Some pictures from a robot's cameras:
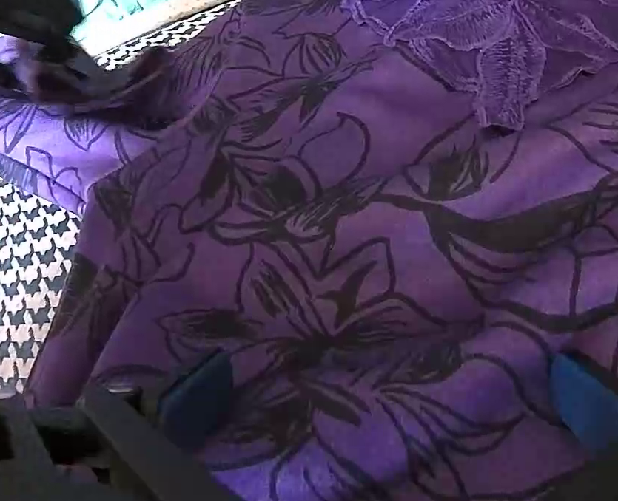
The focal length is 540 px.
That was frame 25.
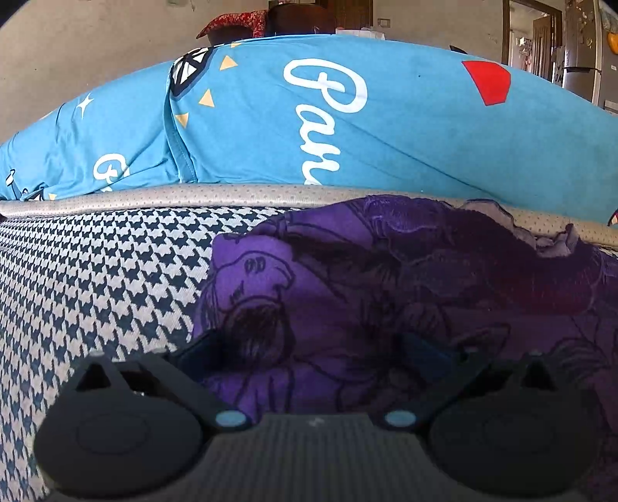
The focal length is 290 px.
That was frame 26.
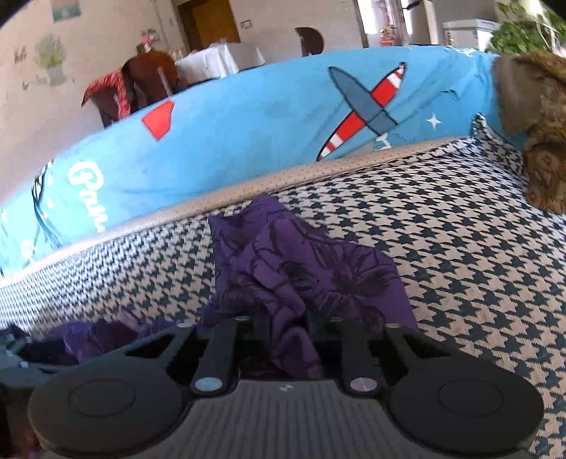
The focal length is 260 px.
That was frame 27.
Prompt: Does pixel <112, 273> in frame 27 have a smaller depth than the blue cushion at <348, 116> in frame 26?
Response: No

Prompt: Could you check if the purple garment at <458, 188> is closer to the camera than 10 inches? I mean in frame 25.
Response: Yes

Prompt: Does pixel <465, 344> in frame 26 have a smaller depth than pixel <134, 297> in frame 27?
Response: Yes

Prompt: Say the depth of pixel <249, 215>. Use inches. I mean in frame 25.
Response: 8.1

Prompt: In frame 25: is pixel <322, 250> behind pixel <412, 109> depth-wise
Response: No

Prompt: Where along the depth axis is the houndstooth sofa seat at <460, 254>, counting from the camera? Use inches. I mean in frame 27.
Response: 7.8

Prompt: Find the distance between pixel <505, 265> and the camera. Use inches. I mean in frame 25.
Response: 6.6

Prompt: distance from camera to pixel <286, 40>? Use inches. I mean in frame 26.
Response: 9.3

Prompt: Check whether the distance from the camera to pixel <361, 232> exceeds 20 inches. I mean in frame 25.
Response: No

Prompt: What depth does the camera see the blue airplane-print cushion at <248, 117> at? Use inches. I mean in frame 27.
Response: 13.3

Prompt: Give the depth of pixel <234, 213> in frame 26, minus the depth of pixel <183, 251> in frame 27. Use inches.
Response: -1.7

